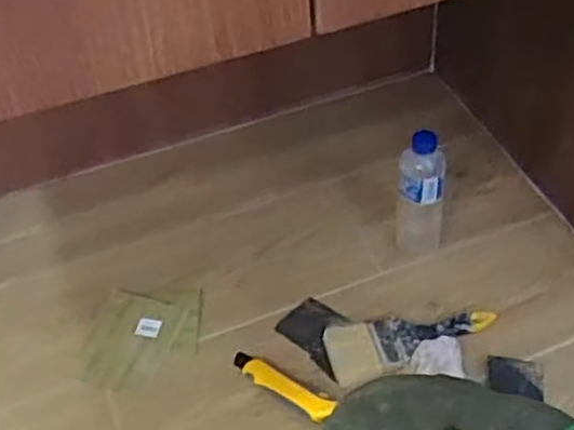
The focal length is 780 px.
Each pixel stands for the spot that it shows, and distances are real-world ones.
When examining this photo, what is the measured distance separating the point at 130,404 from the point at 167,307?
0.155 metres

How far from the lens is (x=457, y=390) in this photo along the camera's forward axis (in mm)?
754

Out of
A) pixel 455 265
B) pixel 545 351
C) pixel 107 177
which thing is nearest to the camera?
pixel 545 351

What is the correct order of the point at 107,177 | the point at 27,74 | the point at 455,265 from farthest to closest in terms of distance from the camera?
the point at 107,177
the point at 455,265
the point at 27,74

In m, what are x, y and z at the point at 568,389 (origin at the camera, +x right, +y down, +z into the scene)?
(0.356, 0.221, 0.978)

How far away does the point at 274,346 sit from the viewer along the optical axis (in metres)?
1.045

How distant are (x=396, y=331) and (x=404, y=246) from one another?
0.494 feet

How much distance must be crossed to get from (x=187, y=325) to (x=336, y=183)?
1.051 feet

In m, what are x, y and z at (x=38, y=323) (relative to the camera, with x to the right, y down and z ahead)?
(-0.349, 0.153, 1.124)

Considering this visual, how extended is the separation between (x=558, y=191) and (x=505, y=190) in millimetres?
118

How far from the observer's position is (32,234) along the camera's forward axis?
48.48 inches

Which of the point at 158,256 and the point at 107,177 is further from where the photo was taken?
the point at 107,177

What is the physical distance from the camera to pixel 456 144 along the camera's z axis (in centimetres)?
129.1

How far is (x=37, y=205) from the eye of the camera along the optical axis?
4.076 ft

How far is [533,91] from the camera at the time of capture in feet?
3.487

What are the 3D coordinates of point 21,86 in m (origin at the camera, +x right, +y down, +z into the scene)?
(-0.154, -0.074, 0.463)

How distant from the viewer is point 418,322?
3.519 feet

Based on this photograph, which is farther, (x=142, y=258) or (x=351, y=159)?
(x=351, y=159)

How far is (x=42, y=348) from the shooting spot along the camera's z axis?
1.086 m

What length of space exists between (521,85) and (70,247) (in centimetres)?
72.6

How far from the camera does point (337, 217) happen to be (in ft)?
3.835

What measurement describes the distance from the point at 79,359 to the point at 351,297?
37.6 centimetres

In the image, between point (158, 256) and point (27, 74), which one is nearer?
point (27, 74)
